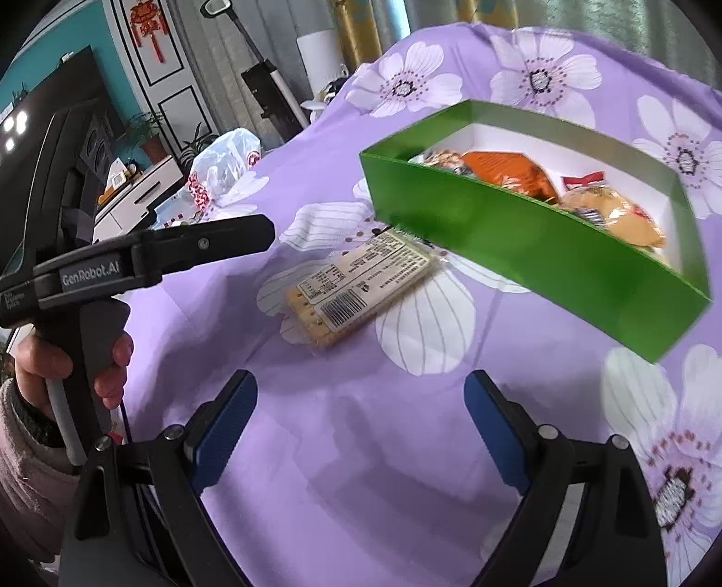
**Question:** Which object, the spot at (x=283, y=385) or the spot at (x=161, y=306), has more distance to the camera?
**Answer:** The spot at (x=161, y=306)

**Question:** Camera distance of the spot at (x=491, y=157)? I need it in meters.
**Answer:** 0.196 m

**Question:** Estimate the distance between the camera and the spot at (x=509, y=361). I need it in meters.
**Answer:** 0.148 m

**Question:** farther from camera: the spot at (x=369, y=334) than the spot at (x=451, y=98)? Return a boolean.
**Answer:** False

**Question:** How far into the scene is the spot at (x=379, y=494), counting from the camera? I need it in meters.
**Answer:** 0.117 m

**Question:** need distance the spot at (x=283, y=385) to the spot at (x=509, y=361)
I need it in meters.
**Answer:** 0.140 m

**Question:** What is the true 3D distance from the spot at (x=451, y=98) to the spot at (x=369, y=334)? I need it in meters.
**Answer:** 0.528 m

